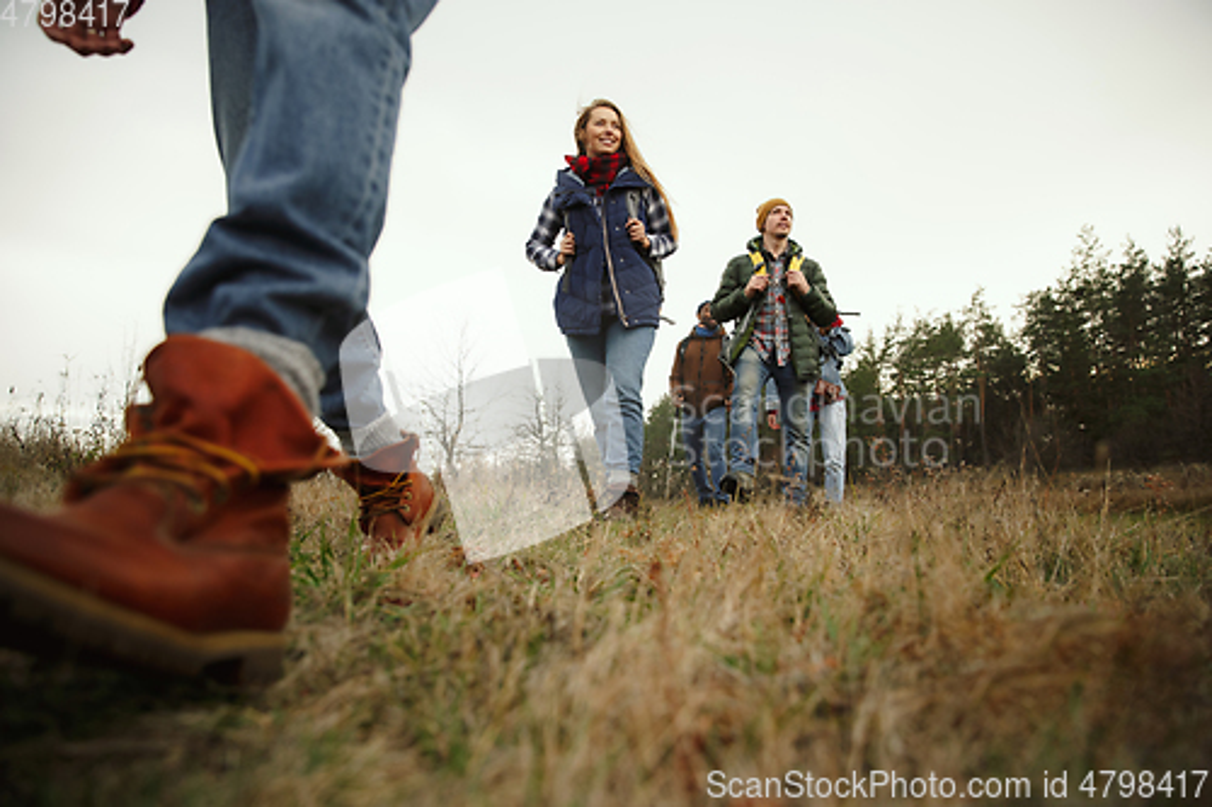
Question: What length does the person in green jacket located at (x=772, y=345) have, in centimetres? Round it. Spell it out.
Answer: One hundred forty-eight centimetres

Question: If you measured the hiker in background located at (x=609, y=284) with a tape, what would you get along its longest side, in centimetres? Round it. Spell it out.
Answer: One hundred sixty-two centimetres

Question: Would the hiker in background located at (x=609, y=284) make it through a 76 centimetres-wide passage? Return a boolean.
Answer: True

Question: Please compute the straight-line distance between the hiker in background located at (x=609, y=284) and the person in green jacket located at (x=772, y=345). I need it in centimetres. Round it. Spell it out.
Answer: One hundred thirteen centimetres

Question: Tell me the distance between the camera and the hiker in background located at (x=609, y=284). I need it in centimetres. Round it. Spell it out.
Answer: Two hundred seventy-five centimetres

